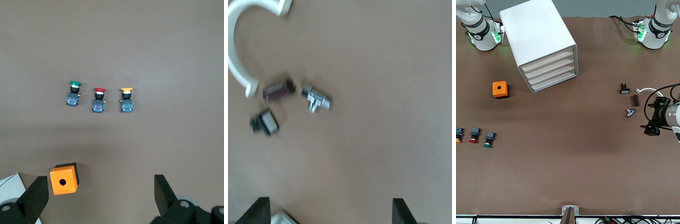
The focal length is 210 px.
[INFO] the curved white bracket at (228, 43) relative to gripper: Left: 20.4 centimeters, up: 20.4 centimeters and forward: 23.4 centimeters
